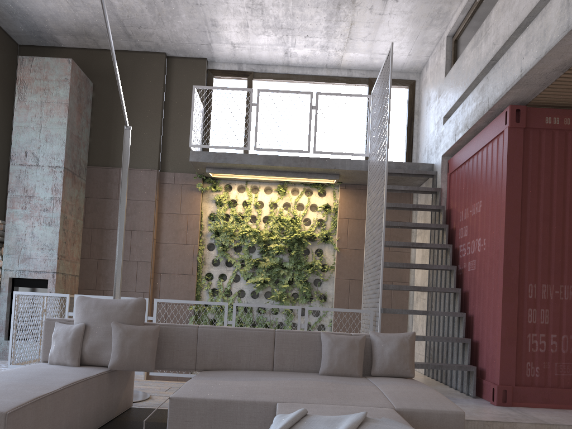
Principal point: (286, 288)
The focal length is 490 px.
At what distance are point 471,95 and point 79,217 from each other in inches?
237

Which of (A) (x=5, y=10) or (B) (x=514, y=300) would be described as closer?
(B) (x=514, y=300)

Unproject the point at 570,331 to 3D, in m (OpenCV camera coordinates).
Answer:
(2.91, 0.44, 5.01)

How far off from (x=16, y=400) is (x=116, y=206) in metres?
6.03

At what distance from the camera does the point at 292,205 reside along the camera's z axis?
8.30 m

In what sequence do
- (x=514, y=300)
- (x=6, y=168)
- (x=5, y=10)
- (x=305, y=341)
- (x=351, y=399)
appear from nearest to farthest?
(x=351, y=399) < (x=305, y=341) < (x=514, y=300) < (x=5, y=10) < (x=6, y=168)

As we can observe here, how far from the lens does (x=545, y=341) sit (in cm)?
501

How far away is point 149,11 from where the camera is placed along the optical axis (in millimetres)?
7032

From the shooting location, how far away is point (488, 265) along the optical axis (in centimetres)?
544

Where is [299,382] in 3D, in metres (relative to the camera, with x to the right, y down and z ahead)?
(0.09, 0.64, 3.31)

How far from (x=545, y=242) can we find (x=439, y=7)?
146 inches

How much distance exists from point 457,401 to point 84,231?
245 inches

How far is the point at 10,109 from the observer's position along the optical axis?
801 cm

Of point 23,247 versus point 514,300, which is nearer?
point 514,300

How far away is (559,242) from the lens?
5049mm

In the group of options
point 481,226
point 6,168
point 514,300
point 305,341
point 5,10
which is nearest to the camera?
point 305,341

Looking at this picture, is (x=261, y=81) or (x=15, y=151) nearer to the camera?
(x=15, y=151)

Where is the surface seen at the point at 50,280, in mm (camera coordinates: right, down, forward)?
(-3452, -112, 7182)

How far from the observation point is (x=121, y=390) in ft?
12.8

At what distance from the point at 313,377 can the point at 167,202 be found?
5484mm

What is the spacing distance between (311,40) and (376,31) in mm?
992

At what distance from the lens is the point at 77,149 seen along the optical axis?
303 inches

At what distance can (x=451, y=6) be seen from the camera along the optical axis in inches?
258
